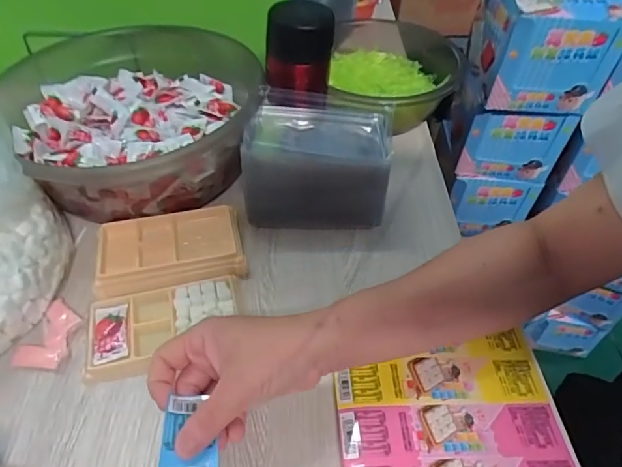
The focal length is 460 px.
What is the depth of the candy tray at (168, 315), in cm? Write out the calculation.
Edges: (88, 342), (237, 312)
Real size ≈ 13.3 cm
Apparent size = √((237 − 88)² + (342 − 312)²) = 152 px
Depth = focal length × real size / apparent size = 460 × 13.3 / 152 = 40.2 cm
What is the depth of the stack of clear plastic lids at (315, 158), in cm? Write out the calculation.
Edges: (240, 155), (391, 155)
Real size ≈ 15.6 cm
Apparent size = 391 − 240 = 151 px
Depth = focal length × real size / apparent size = 460 × 15.6 / 151 = 47.5 cm
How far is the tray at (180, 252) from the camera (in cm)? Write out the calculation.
Edges: (96, 262), (241, 240)
Real size ≈ 14.2 cm
Apparent size = √((241 − 96)² + (262 − 240)²) = 147 px
Depth = focal length × real size / apparent size = 460 × 14.2 / 147 = 44.4 cm
